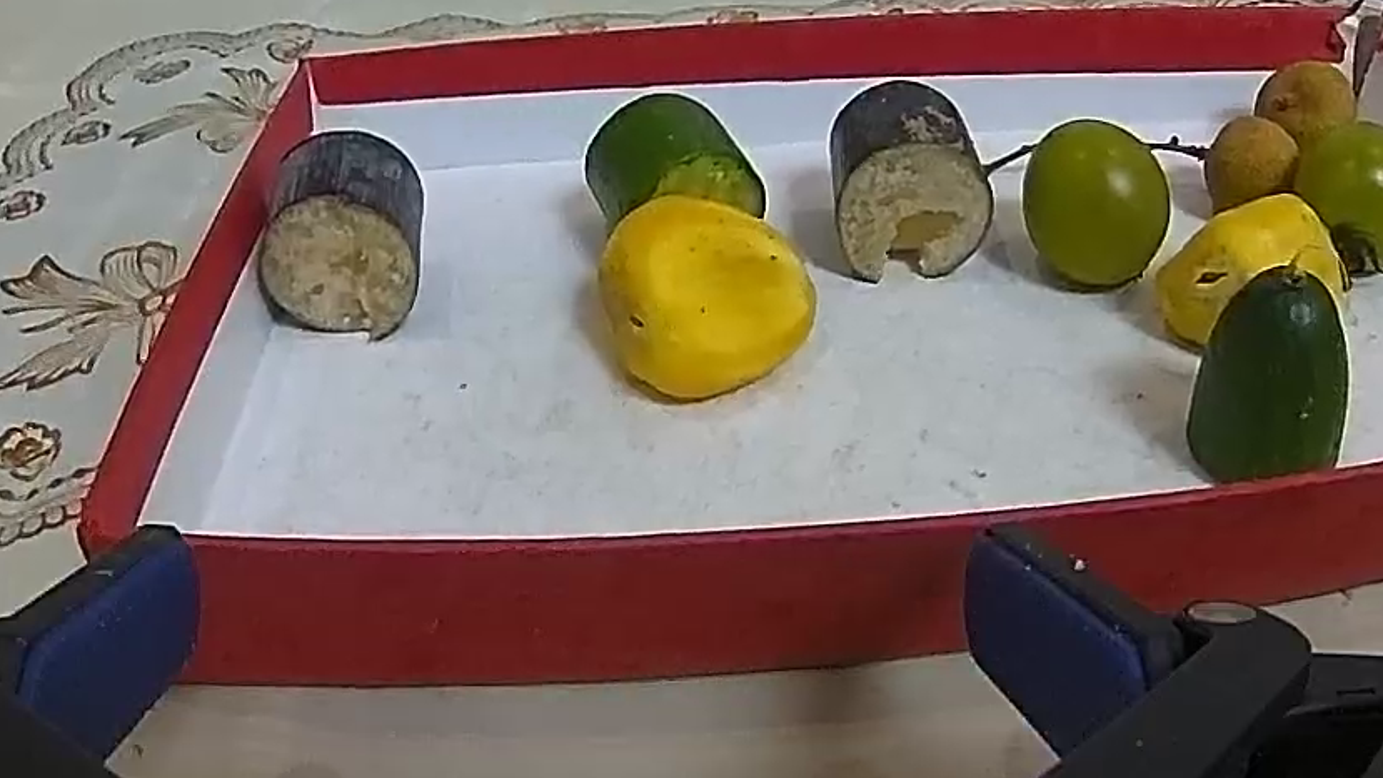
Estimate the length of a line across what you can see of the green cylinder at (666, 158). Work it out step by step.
True size ≈ 3.6 cm
Opposite edges: (583, 166), (741, 151)
Size in the image = sqrt((741 - 583)^2 + (166 - 151)^2) = 159 px
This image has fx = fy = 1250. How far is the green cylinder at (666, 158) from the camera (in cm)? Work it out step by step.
Distance from the camera = focal length * true size / size in the image = 1250 * 3.6 / 159 = 28.3 cm
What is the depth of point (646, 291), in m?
0.234
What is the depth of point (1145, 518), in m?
0.159
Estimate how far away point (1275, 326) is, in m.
0.193
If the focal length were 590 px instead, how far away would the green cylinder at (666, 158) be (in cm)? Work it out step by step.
Distance from the camera = focal length * true size / size in the image = 590 * 3.6 / 159 = 13.4 cm
